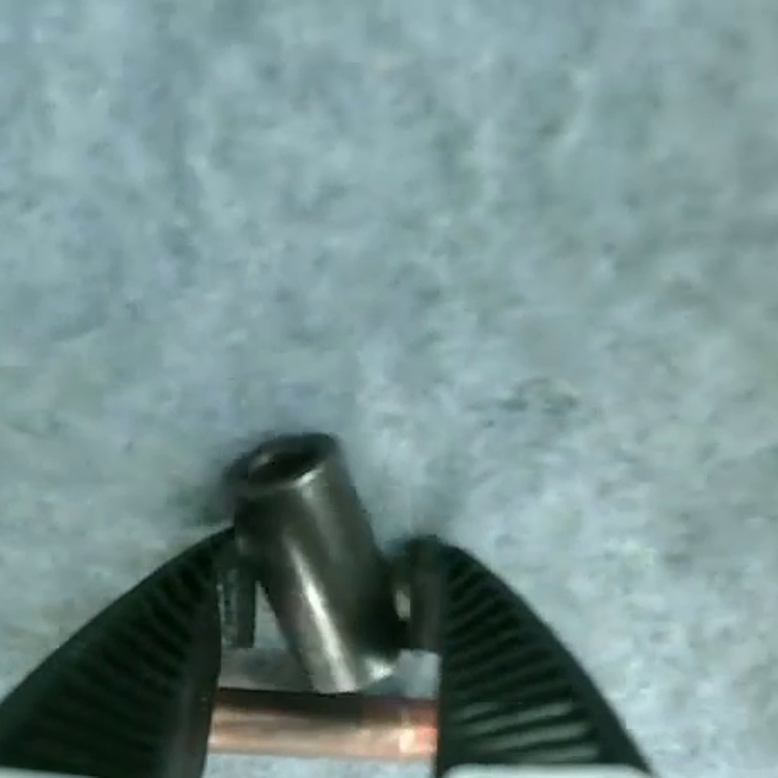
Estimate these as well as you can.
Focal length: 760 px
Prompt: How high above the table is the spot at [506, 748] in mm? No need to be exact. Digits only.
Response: 37

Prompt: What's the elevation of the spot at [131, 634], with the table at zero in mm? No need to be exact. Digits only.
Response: 20

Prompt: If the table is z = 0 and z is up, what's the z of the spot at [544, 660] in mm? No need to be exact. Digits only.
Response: 25

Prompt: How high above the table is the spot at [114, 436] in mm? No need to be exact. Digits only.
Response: 0

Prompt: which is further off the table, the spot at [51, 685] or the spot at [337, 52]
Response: spot at [51, 685]

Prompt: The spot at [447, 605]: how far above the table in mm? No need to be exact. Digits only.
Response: 16

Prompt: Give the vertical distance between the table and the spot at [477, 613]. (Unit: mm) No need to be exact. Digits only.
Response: 17

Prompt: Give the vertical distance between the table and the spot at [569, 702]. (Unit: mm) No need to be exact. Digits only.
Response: 31

